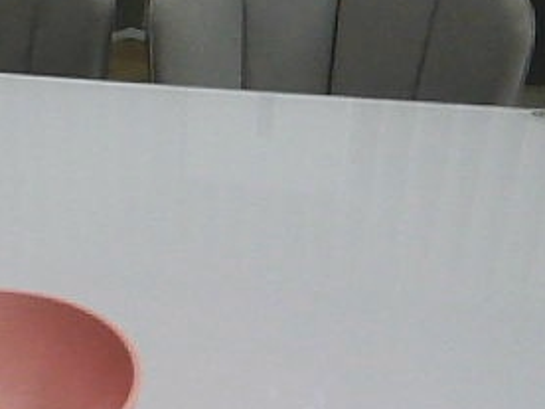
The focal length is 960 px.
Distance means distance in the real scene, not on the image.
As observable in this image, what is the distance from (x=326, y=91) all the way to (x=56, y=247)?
76.1 centimetres

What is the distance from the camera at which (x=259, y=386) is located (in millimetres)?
457

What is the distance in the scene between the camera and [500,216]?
66.7cm

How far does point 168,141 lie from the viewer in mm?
766

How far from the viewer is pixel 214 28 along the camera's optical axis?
4.012ft

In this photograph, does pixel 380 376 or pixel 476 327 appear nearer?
pixel 380 376

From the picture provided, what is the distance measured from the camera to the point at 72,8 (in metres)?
1.23

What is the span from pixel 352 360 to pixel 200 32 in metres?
0.79

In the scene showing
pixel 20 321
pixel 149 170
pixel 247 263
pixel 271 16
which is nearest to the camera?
pixel 20 321

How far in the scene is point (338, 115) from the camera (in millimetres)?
846

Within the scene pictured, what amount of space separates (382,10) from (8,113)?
597mm

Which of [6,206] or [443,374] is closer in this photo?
[443,374]

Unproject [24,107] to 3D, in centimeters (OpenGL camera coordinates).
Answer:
(-21.2, 8.3, -81.7)

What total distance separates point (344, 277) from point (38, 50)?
83.0 centimetres

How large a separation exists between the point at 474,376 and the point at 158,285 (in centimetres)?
17.8

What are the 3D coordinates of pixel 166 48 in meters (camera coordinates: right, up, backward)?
(-0.130, 0.191, -1.192)

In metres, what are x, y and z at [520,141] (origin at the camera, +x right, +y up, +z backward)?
(0.195, 0.049, -0.806)

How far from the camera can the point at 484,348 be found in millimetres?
508

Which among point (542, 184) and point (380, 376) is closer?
point (380, 376)

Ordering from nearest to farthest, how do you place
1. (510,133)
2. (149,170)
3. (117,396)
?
1. (117,396)
2. (149,170)
3. (510,133)

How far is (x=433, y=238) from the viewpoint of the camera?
63.0 centimetres

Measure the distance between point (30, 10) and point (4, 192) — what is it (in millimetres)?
691

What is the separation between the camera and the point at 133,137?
76.6 centimetres
